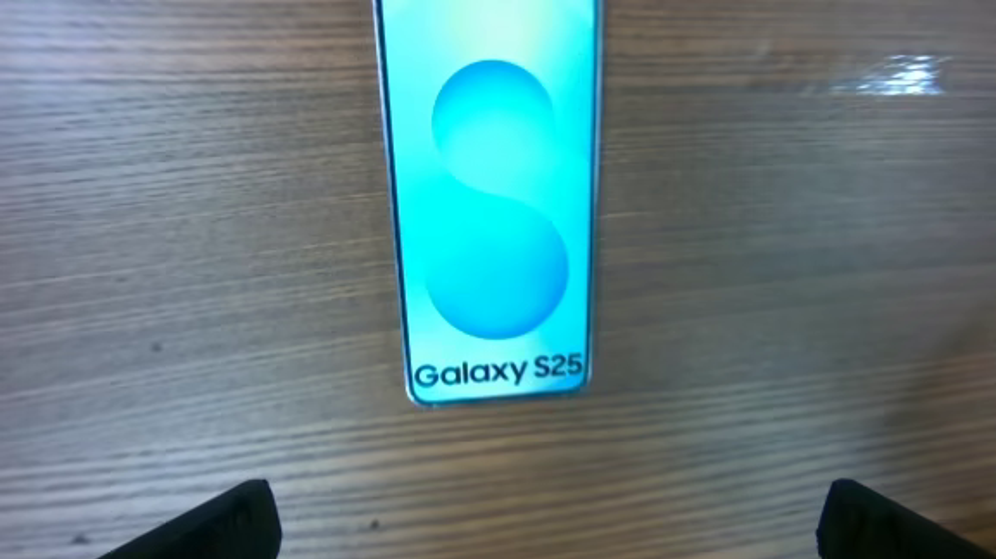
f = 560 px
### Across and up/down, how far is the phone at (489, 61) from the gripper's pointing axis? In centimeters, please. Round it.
2 centimeters to the left / 7 centimeters up.

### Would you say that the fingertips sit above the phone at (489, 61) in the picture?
No.

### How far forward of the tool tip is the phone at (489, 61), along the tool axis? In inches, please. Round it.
5 inches.

